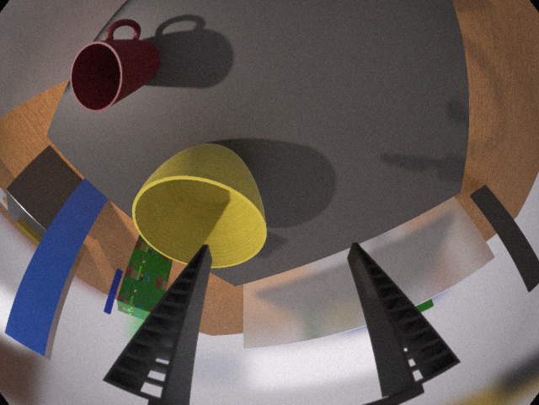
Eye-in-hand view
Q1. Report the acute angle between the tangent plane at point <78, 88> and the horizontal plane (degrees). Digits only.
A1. 90

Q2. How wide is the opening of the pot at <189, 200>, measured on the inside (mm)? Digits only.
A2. 201

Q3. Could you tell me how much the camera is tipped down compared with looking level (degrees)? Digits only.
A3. 47

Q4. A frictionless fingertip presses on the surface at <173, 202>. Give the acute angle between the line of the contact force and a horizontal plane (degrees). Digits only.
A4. 17

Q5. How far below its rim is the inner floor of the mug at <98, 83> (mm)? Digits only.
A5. 116

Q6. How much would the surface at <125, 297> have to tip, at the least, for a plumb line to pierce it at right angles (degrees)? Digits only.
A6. 89

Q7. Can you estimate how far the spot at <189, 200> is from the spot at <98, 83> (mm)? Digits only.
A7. 295

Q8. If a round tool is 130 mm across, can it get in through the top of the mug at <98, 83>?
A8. No.

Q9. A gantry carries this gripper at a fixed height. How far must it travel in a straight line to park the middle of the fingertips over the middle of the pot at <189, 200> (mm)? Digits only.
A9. 158

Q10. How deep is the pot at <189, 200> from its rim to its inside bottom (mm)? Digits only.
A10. 143

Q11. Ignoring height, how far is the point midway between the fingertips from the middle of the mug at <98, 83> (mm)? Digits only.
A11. 243

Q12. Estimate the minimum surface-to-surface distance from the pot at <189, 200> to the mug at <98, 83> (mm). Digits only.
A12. 109

